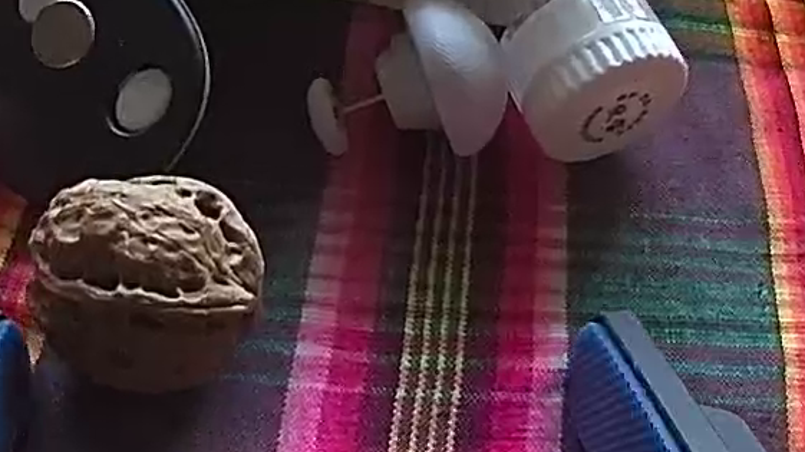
Prompt: If the wrist camera were aimed at the white cap at (597, 62), which way should it pan to aim at the walnut, right or left?
Response: left

Prompt: Pulling a blind down over this picture from the top, which disappears first: the white cap at (597, 62) or the walnut?
Response: the white cap

Prompt: If the camera pans right, does the walnut leave the frame earlier or later than whatever is at the centre right now?
Response: earlier

